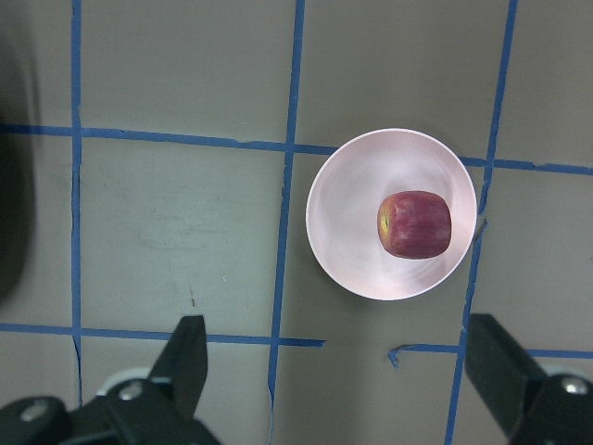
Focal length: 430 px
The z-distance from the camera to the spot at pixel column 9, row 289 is 50 cm.
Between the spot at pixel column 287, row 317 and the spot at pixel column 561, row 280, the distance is 34 cm.
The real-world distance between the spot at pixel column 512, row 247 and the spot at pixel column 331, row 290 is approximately 23 cm.
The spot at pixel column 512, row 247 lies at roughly 53 cm from the camera.
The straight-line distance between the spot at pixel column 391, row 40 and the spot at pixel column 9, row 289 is 52 cm.
